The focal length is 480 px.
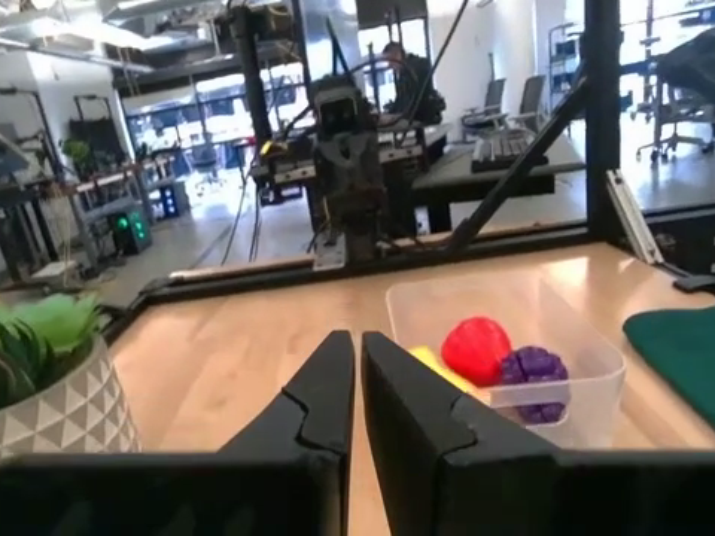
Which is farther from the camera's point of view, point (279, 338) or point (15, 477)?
point (279, 338)

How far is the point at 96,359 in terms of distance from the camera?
1.013 feet

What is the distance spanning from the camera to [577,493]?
0.037 m

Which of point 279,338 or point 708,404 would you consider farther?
point 279,338

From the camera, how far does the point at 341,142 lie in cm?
55.5

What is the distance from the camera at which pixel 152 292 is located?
790 millimetres

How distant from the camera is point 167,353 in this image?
1.963ft

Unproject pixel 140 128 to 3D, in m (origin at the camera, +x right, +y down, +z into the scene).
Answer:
(-2.185, -1.403, 4.674)

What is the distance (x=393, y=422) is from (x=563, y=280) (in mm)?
626

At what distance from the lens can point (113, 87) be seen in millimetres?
4611

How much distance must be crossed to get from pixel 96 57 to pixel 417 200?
4.760 metres

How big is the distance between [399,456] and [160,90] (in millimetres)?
5267

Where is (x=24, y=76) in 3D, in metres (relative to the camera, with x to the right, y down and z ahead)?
(-3.324, -1.916, 4.512)

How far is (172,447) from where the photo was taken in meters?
0.412

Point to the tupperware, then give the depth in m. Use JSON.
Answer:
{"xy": [507, 358], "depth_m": 0.404}

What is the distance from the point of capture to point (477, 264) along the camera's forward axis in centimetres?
75.9

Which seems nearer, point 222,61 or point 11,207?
point 11,207

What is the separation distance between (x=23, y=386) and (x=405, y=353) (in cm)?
26.9
